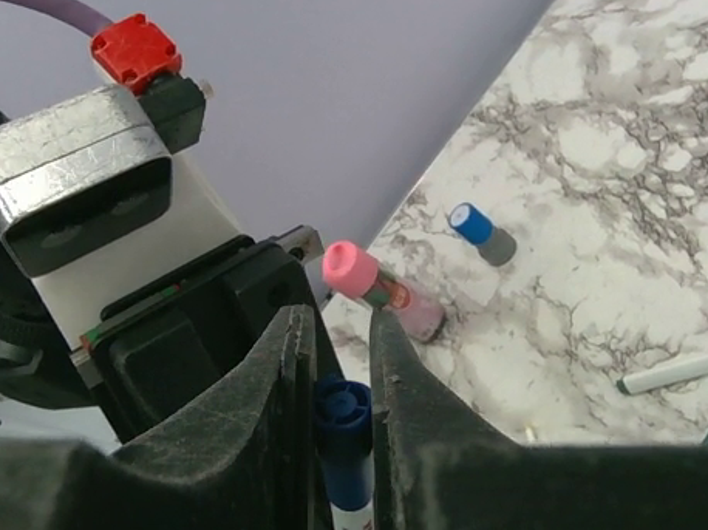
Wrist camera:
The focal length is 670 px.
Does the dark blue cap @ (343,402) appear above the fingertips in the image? No.
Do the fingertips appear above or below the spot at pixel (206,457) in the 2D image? Above.
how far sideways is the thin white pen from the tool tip 0.211 metres to the right.
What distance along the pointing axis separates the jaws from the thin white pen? About 0.132 metres.
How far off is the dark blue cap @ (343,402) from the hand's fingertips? About 0.029 metres.
